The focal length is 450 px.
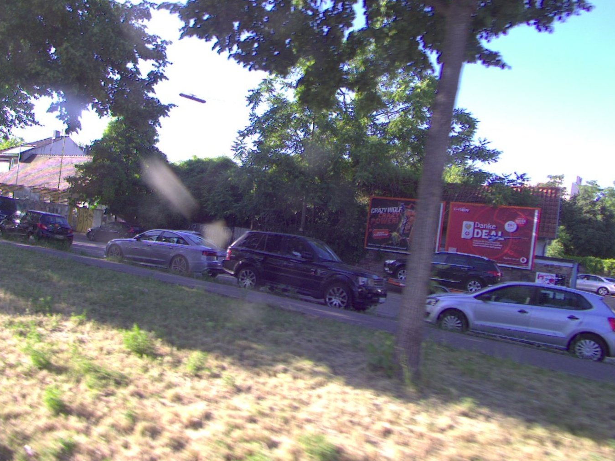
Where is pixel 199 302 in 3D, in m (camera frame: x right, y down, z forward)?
(-1.99, 1.27, 8.12)

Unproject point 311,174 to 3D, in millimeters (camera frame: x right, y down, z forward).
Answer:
(129, -2479, 20947)

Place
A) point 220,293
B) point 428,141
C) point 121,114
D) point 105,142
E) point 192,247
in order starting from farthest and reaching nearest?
point 105,142, point 192,247, point 220,293, point 121,114, point 428,141

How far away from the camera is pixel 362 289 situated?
1116cm

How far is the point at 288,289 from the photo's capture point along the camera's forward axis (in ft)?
38.3

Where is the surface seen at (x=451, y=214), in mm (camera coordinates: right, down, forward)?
(6945, -751, 22674)

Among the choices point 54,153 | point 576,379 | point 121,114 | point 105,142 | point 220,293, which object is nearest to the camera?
point 576,379

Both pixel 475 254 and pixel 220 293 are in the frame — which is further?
pixel 475 254

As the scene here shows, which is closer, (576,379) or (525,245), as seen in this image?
(576,379)

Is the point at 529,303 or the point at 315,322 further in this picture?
the point at 529,303

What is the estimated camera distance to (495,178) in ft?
78.4

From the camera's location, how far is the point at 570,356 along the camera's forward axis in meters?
8.87

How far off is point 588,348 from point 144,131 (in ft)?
33.6

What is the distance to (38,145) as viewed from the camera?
4974 cm

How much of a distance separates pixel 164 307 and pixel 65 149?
51.1 metres

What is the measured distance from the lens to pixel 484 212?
2208 centimetres

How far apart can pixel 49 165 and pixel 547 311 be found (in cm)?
4671

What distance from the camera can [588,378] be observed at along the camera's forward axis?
666cm

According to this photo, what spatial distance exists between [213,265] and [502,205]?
1461 cm

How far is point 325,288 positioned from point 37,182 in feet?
131

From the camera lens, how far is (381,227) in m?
24.0

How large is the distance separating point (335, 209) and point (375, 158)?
4.46 meters

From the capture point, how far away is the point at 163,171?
3285 cm
